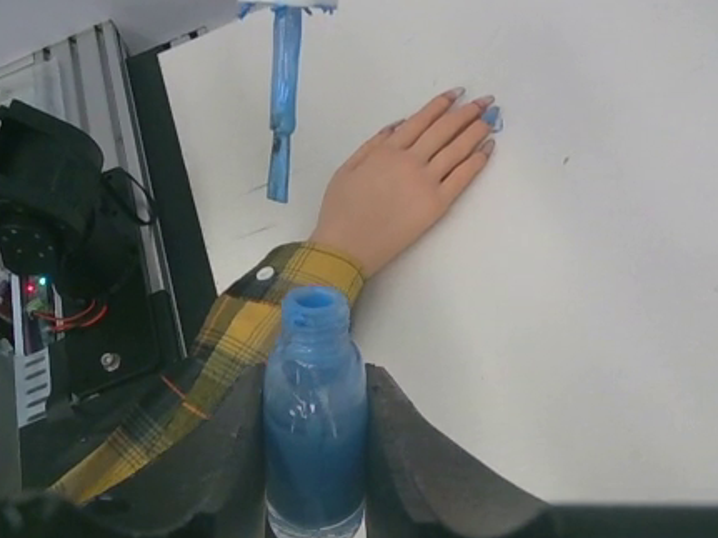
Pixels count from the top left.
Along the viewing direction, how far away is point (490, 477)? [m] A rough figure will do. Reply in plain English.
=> The estimated depth of point (490, 477) from the camera is 0.09 m.
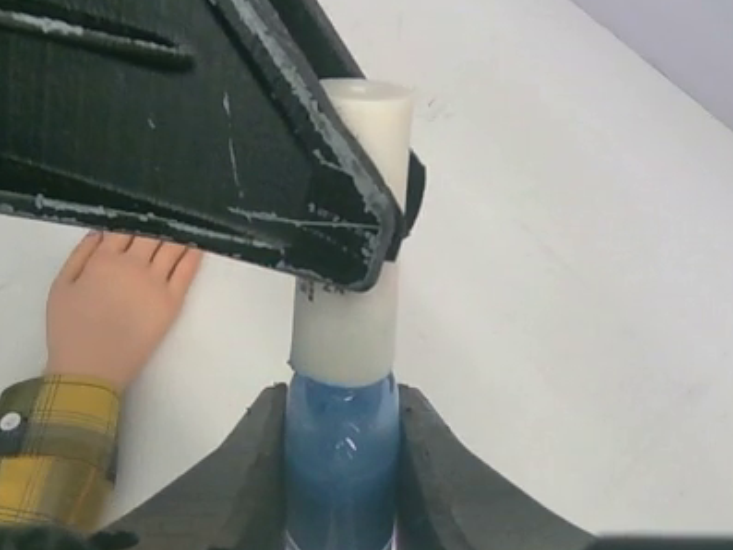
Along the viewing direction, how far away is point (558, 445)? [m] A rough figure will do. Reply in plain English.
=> The estimated depth of point (558, 445) from the camera is 0.51 m.
